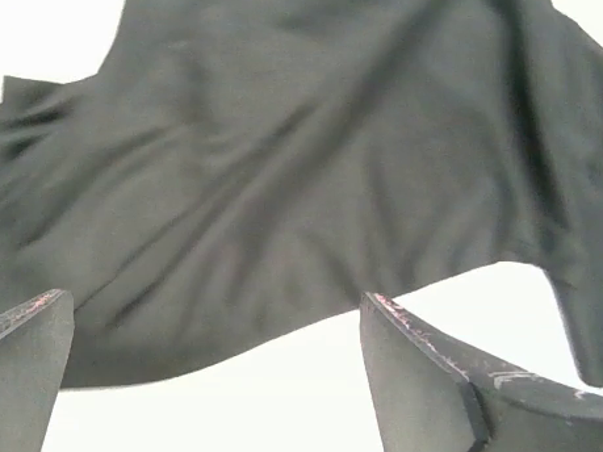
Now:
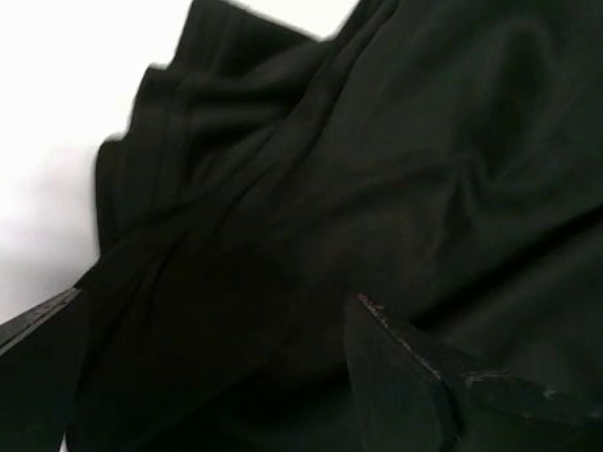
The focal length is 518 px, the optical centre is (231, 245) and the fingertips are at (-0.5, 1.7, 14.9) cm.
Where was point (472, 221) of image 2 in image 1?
[199, 163]
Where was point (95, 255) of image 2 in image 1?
out of view
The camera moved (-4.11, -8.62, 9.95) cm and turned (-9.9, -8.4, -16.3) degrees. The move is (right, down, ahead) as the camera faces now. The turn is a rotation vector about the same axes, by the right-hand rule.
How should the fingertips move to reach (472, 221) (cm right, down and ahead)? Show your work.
In image 1: (199, 163)
Lens distortion: small
With the camera's turn undone = (199, 163) rotated by (9.9, 8.4, 16.3) degrees = (313, 73)
Disparity in x = 313 − 472 = -159 px
Pixels from centre = 313 − 231 = 82 px
Depth = (focal length × move right − pixels from centre × move ahead) / disparity = (518 × (-4.11) − 82 × 9.95) / (-159) = (-2128.98 − 815.9) / (-159) = -2944.88 / (-159) = 18.5 cm
Right of the camera = (x − centre x) × depth / focal length = (472 − 231) × 18.5 / 518 = 8.6 cm
Down from the camera = (y − centre y) × depth / focal length = (221 − 245) × 18.5 / 518 = -0.9 cm
Offset = (right, down, depth) − fingertips = (8.6, -0.9, 18.5) − (-0.5, 1.7, 14.9) = (9.1, -2.6, 3.6) cm
Between the fingers? no
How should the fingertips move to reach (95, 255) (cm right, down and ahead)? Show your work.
In image 1: out of view, so can't triangulate
Estimated depth ≈ 19.2 cm
Right of the camera = (x − centre x) × depth / focal length = (95 − 231) × 19.2 / 518 = -5.0 cm
Down from the camera = (y − centre y) × depth / focal length = (255 − 245) × 19.2 / 518 = 0.4 cm
Offset = (right, down, depth) − fingertips = (-5.0, 0.4, 19.2) − (-0.5, 1.7, 14.9) = (-4.5, -1.3, 4.3) cm
Between the fingers? no
